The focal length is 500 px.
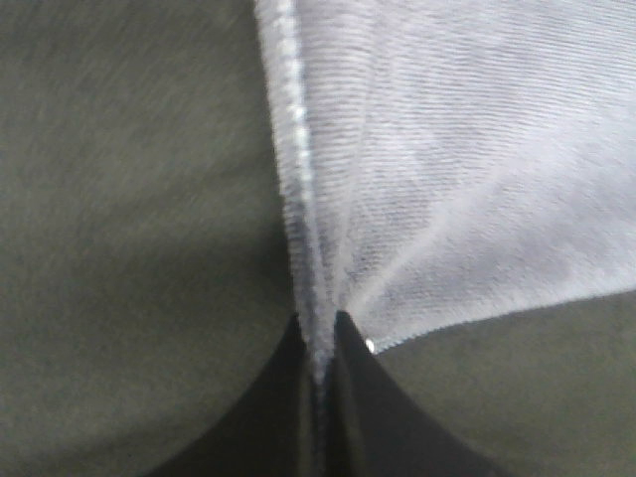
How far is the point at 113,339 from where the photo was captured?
123mm

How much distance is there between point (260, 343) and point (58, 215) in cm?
5.9

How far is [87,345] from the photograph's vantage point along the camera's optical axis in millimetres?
122

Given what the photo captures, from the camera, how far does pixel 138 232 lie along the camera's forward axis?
0.395 feet

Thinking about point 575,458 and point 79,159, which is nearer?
point 79,159

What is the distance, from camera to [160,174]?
119mm

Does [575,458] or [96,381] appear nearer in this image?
[96,381]

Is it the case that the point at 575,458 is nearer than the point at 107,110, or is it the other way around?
the point at 107,110

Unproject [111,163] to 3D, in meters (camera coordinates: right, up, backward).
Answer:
(-0.048, 0.013, -0.116)

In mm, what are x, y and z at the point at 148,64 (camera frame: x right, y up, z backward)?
(-40, 37, -117)

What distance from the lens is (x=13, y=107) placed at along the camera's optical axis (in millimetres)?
110

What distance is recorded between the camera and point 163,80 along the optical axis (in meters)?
0.118

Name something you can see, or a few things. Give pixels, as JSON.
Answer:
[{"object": "cloth", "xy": [417, 179]}]

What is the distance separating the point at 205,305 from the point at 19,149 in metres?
0.056

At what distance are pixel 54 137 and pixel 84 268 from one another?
0.102 feet

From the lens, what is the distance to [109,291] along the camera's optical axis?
0.122 metres

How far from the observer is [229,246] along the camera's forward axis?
5.05 inches
